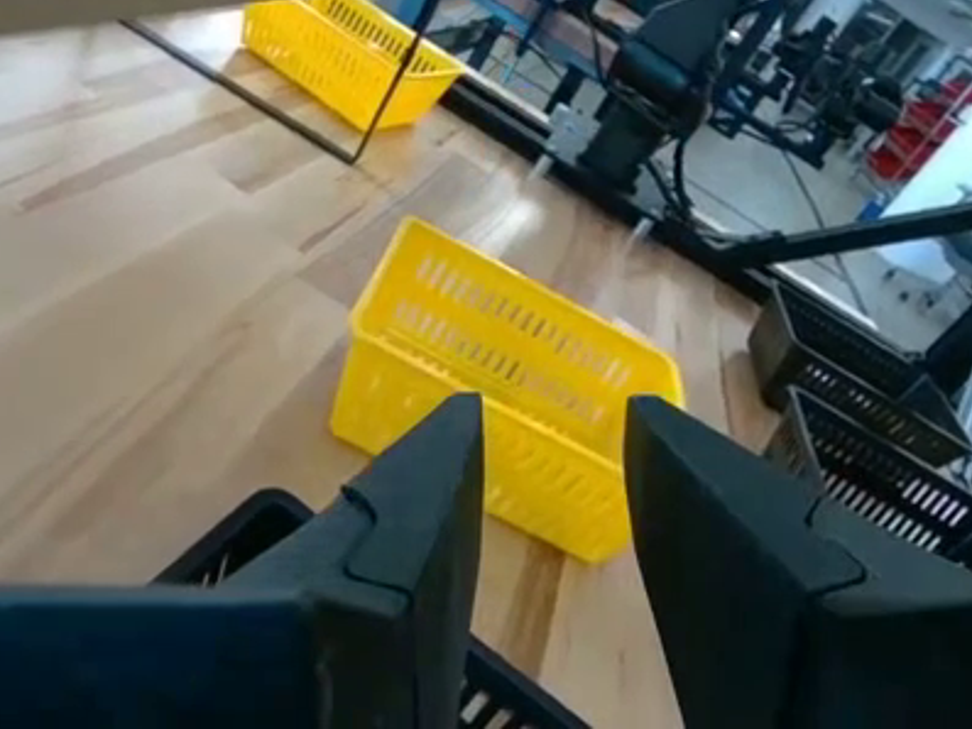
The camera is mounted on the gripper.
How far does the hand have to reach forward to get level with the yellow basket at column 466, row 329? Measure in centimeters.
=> Roughly 27.4 cm.
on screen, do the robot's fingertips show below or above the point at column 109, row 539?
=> Above.
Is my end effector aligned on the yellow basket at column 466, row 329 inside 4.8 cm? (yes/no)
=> No.
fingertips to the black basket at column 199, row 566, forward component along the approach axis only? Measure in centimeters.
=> Roughly 6.1 cm.
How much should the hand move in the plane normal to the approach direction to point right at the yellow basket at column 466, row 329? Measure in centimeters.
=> Left: 2.6 cm and down: 9.7 cm.
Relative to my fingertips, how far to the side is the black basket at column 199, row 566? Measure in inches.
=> Left: 3.2 in.
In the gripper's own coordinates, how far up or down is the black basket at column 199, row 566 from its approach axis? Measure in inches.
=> Down: 2.8 in.
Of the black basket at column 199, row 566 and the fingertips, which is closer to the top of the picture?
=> The fingertips.
